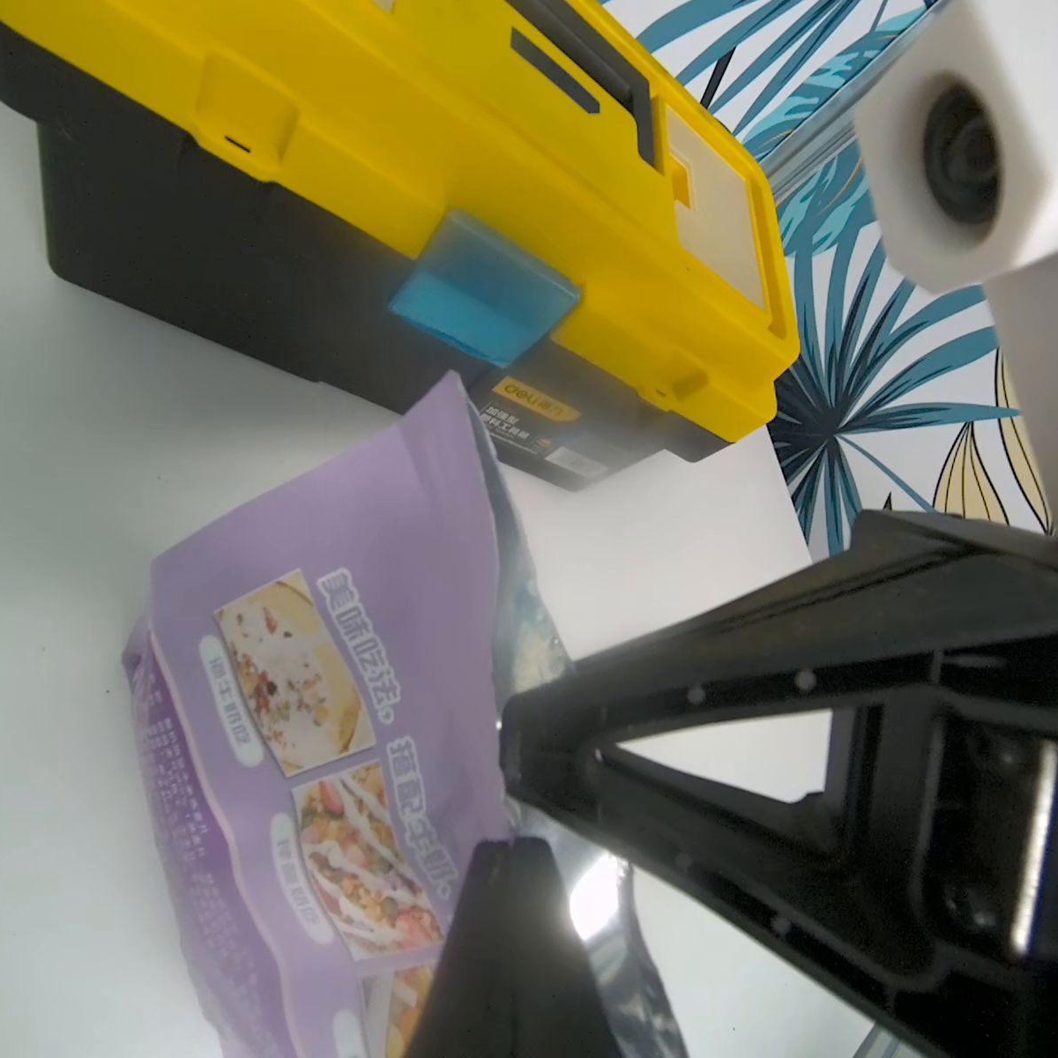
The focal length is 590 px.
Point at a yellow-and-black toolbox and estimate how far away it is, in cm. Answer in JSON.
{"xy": [395, 184], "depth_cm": 20.9}
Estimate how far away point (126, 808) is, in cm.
23.7
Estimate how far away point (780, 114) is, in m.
0.602
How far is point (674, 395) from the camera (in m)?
0.306
